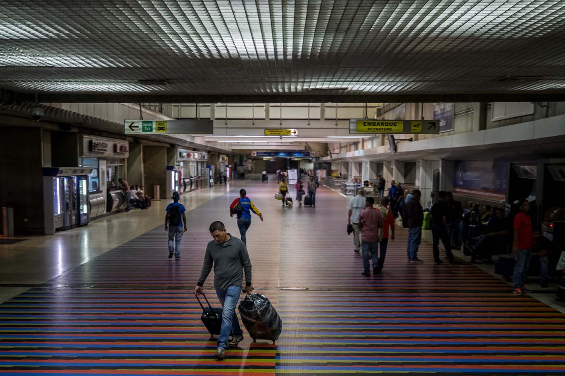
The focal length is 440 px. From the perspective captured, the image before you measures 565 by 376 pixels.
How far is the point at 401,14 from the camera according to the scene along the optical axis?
14.2 ft

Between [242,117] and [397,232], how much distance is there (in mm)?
10834

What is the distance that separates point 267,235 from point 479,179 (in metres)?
7.32

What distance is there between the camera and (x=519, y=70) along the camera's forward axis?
21.5ft

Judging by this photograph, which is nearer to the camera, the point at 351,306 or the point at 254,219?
the point at 351,306

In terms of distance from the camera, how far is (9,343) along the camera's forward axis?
525 cm

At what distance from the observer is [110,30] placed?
16.0ft

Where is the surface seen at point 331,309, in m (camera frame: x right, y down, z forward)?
(0.73, 1.81, 6.51)

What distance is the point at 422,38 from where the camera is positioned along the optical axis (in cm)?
512

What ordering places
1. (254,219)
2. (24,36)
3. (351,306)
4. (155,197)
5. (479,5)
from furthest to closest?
(155,197) > (254,219) > (351,306) > (24,36) > (479,5)

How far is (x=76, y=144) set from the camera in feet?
49.3

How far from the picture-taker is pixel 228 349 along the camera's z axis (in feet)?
16.7

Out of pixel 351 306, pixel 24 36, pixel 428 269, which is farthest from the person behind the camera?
pixel 428 269

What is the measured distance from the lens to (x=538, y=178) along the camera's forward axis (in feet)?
29.6

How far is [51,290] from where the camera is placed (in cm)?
737

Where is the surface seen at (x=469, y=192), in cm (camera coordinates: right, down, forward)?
(651, 15, 1523)

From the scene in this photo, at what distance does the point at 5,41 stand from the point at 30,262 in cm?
578

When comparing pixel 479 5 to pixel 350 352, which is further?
pixel 350 352

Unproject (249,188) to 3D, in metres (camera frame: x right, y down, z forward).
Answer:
(-2.78, 0.07, 37.12)

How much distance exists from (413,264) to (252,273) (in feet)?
11.4

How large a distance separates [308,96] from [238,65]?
9.02 ft

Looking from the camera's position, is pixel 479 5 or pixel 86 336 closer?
pixel 479 5

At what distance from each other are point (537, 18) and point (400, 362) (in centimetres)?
387
